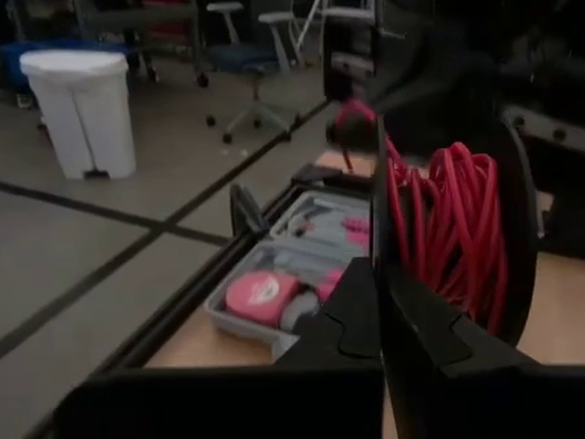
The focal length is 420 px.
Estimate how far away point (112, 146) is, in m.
2.203
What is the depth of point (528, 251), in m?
0.110
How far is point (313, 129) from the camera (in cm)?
312.2
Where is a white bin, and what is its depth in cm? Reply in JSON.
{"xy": [75, 77], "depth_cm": 194.4}
